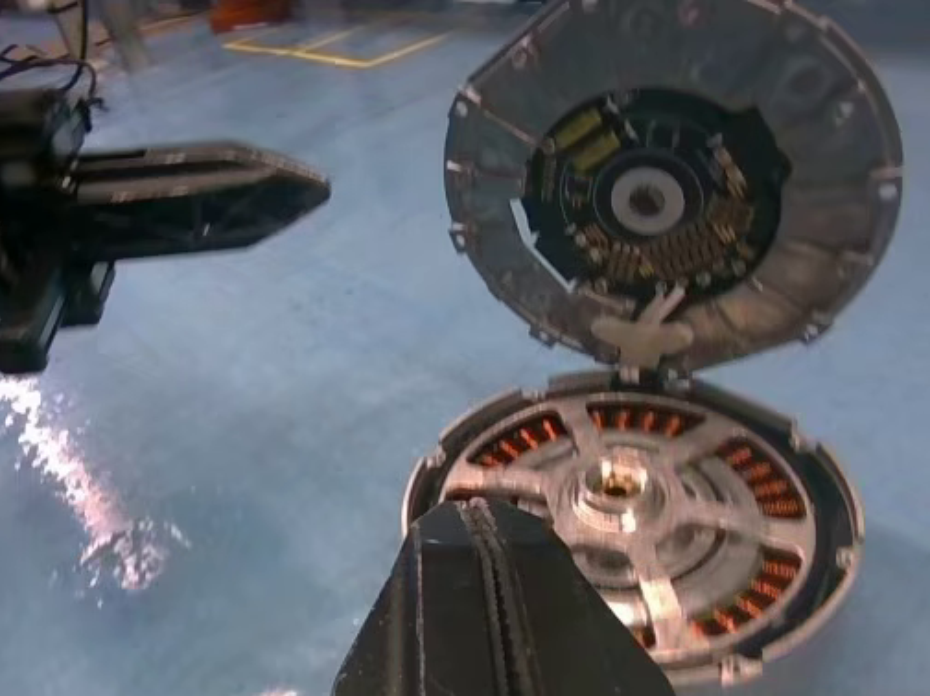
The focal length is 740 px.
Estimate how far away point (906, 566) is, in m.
0.172
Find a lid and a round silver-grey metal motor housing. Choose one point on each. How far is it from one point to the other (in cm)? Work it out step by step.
Lid: pixel (674, 170), depth ~ 14.8 cm
Round silver-grey metal motor housing: pixel (715, 525), depth ~ 15.4 cm
Offset across the image ~ 7.4 cm
Depth offset = 15.4 - 14.8 = 0.6 cm
Total distance = sqrt(offset across the image**2 + depth offset**2) = sqrt(7.4**2 + 0.6**2) = 7.4 cm
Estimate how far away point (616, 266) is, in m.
0.169
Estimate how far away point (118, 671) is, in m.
0.194
